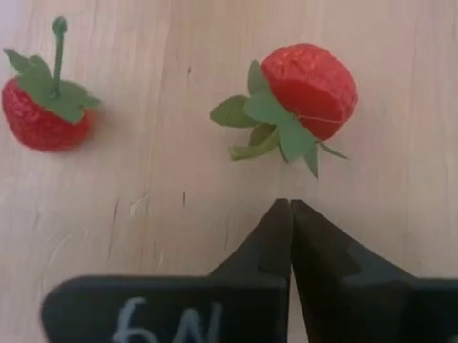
Input: Calculate the tool-frame translation, excluding approach, that aligns the gripper with the strawberry near (46, 103). Answer in a sentence.
Output: I'd say 73mm to the left and 42mm up.
